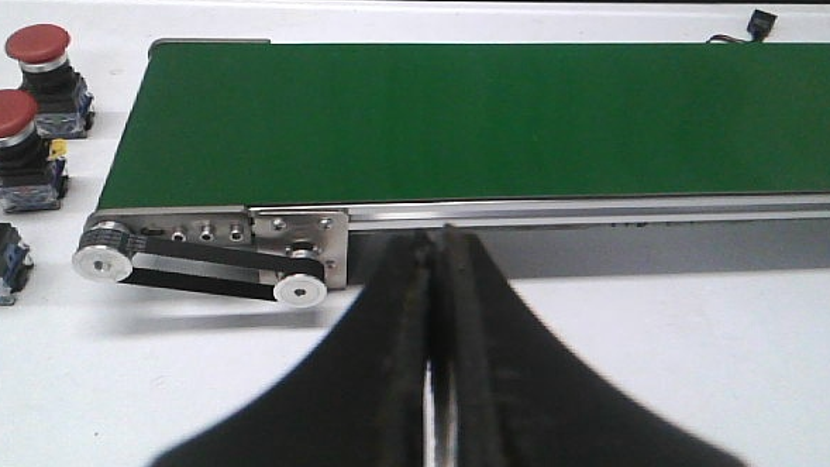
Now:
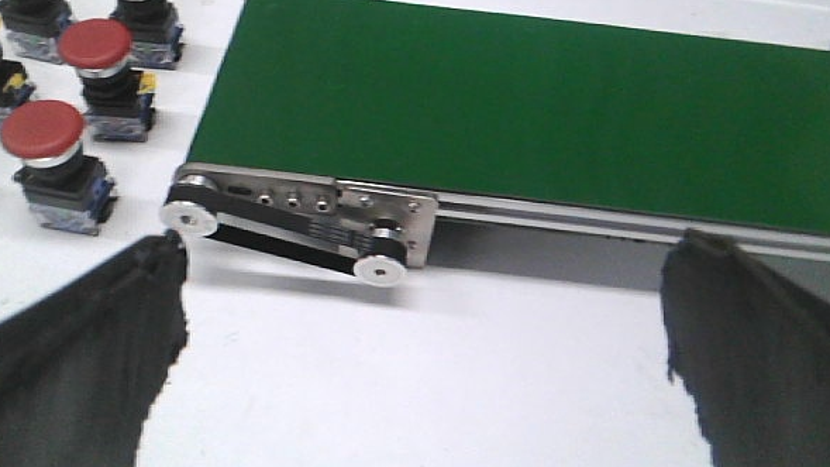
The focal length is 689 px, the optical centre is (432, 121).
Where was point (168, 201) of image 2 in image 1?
[80, 248]
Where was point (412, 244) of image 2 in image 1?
[330, 264]
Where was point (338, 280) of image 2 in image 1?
[262, 311]
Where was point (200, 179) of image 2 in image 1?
[112, 224]
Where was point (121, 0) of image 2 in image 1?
[26, 73]
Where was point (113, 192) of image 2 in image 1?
[27, 260]
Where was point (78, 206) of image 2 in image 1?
out of view
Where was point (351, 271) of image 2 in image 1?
[272, 296]
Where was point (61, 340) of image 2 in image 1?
on the gripper
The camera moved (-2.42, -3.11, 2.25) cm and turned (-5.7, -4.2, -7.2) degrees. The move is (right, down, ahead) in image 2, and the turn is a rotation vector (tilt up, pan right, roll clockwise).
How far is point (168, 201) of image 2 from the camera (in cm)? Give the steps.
In image 1: (80, 248)
Lens distortion: small
Without the rotation = (80, 248) rotated by (5.7, 4.2, 7.2) degrees = (136, 135)
Parallax in y = 135 - 201 = -66 px
Pixels from centre = 135 - 121 = 14 px
Depth = (focal length × move down - pixels from centre × move ahead) / parallax = (689 × (-3.11) - 14 × 2.25) / (-66) = (-2142.79 - 31.5) / (-66) = -2174.29 / (-66) = 32.9 cm
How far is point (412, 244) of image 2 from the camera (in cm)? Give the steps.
In image 1: (330, 264)
Lens distortion: small
Without the rotation = (330, 264) rotated by (5.7, 4.2, 7.2) degrees = (370, 183)
Parallax in y = 183 - 244 = -61 px
Pixels from centre = 183 - 121 = 62 px
Depth = (focal length × move down - pixels from centre × move ahead) / parallax = (689 × (-3.11) - 62 × 2.25) / (-61) = (-2142.79 - 139.5) / (-61) = -2282.29 / (-61) = 37.4 cm
